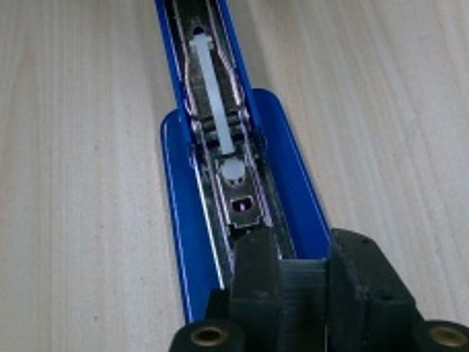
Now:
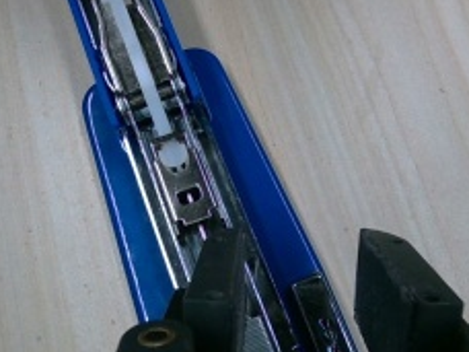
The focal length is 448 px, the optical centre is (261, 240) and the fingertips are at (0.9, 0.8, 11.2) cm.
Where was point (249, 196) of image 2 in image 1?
[293, 215]
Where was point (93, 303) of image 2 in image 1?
[146, 294]
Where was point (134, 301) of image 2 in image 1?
[182, 295]
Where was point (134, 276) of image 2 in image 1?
[184, 274]
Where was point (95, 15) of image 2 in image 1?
[184, 55]
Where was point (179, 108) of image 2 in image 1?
[242, 134]
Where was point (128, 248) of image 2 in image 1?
[182, 249]
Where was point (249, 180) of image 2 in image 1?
[294, 201]
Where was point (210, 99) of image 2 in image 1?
[267, 132]
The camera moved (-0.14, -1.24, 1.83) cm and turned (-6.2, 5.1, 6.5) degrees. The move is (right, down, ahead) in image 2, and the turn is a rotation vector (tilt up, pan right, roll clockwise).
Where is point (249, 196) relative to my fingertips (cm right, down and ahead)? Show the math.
Same point in image 1: (293, 215)
Lens distortion: small
Without the rotation = (293, 215) rotated by (6.2, -5.1, -6.5) degrees = (247, 165)
Parallax in y = 165 − 196 = -31 px
Pixels from centre = 165 − 240 = -75 px
Depth = (focal length × move down − pixels from centre × move ahead) / parallax = (448 × (-1.24) − (-75) × 1.83) / (-31) = (-555.52 − (-137.25)) / (-31) = -418.27 / (-31) = 13.5 cm
Right of the camera = (x − centre x) × depth / focal length = (249 − 261) × 13.5 / 448 = -0.4 cm
Down from the camera = (y − centre y) × depth / focal length = (196 − 240) × 13.5 / 448 = -1.3 cm
From the fingertips = (right, down, depth) − fingertips = (-0.4, -1.3, 13.5) − (0.9, 0.8, 11.2) = (-1.3, -2.1, 2.3) cm
Between the fingers? no
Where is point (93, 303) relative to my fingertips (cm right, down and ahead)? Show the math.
Same point in image 1: (146, 294)
Lens distortion: small
Without the rotation = (146, 294) rotated by (6.2, -5.1, -6.5) degrees = (108, 261)
Parallax in y = 261 − 303 = -42 px
Pixels from centre = 261 − 240 = 21 px
Depth = (focal length × move down − pixels from centre × move ahead) / parallax = (448 × (-1.24) − 21 × 1.83) / (-42) = (-555.52 − 38.43) / (-42) = -593.95 / (-42) = 14.1 cm
Right of the camera = (x − centre x) × depth / focal length = (93 − 261) × 14.1 / 448 = -5.3 cm
Down from the camera = (y − centre y) × depth / focal length = (303 − 240) × 14.1 / 448 = 2.0 cm
From the fingertips = (right, down, depth) − fingertips = (-5.3, 2.0, 14.1) − (0.9, 0.8, 11.2) = (-6.2, 1.2, 2.9) cm
Between the fingers? no
